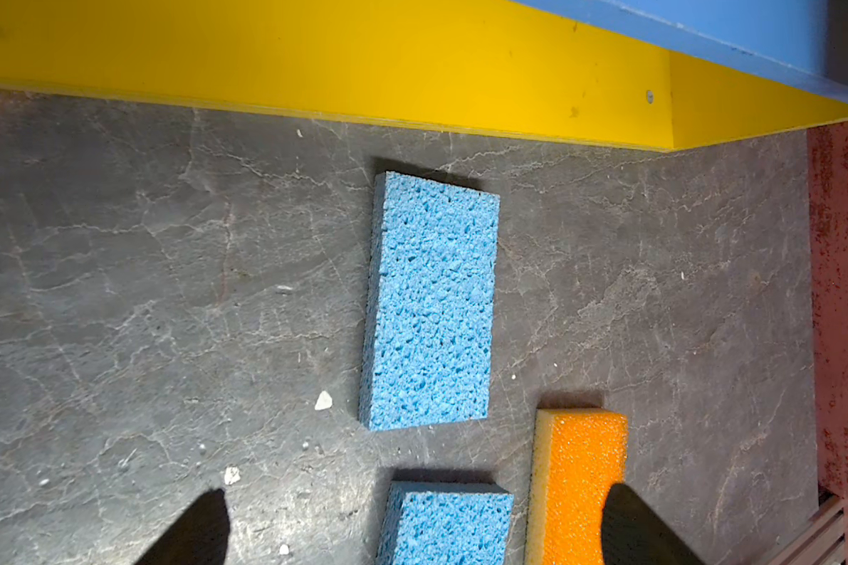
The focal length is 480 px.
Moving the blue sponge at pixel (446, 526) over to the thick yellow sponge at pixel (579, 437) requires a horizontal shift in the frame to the right.
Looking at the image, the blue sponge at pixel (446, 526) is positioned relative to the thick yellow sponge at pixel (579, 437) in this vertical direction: down.
